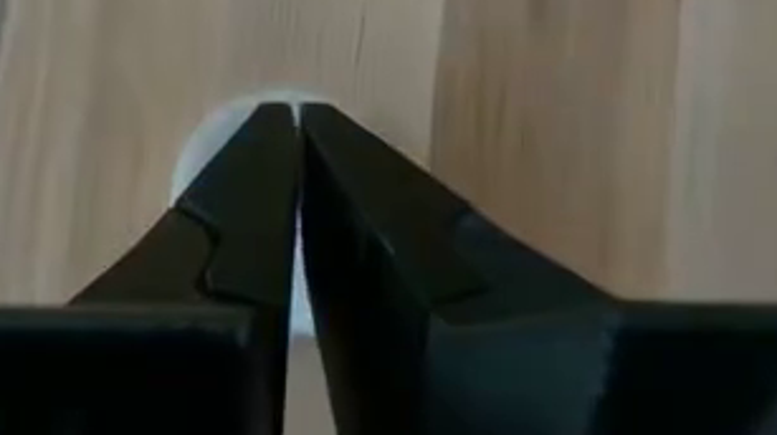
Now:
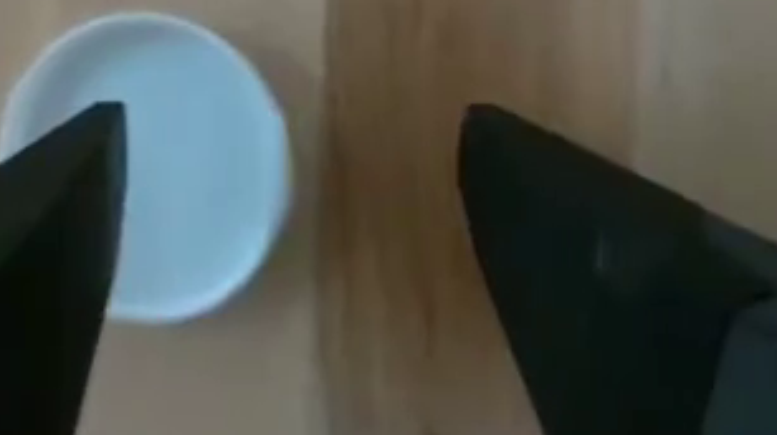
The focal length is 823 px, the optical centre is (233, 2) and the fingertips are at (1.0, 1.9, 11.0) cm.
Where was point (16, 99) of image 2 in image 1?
[185, 153]
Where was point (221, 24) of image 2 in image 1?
[350, 106]
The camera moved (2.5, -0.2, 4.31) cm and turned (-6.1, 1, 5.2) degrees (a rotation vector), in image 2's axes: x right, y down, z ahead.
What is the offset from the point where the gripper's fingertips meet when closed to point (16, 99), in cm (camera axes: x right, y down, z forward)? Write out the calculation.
Same point in image 1: (185, 153)
Lens distortion: small
Without the rotation = (185, 153) rotated by (6.1, -1, -5.2) degrees = (181, 68)
Shift in x = 181 - 16 = 165 px
Pixels from centre = 181 - 233 = -52 px
Depth = (focal length * move right - pixels from centre * move ahead) / shift = (823 * 2.5 - (-52) * 4.31) / 165 = (2057.5 - (-224.12)) / 165 = 2281.62 / 165 = 13.8 cm
Right of the camera = (x - centre x) * depth / focal length = (16 - 233) * 13.8 / 823 = -3.6 cm
Down from the camera = (y - centre y) * depth / focal length = (99 - 2) * 13.8 / 823 = 1.6 cm
Offset = (right, down, depth) - fingertips = (-3.6, 1.6, 13.8) - (1.0, 1.9, 11.0) = (-4.6, -0.3, 2.8) cm
Between the fingers? no
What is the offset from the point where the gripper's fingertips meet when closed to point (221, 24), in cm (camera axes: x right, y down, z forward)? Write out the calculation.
Same point in image 1: (350, 106)
Lens distortion: small
Without the rotation = (350, 106) rotated by (6.1, -1, -5.2) degrees = (340, 8)
Shift in x = 340 - 221 = 119 px
Pixels from centre = 340 - 233 = 107 px
Depth = (focal length * move right - pixels from centre * move ahead) / shift = (823 * 2.5 - 107 * 4.31) / 119 = (2057.5 - 461.17) / 119 = 1596.33 / 119 = 13.4 cm
Right of the camera = (x - centre x) * depth / focal length = (221 - 233) * 13.4 / 823 = -0.2 cm
Down from the camera = (y - centre y) * depth / focal length = (24 - 2) * 13.4 / 823 = 0.4 cm
Offset = (right, down, depth) - fingertips = (-0.2, 0.4, 13.4) - (1.0, 1.9, 11.0) = (-1.2, -1.5, 2.4) cm
Between the fingers? no
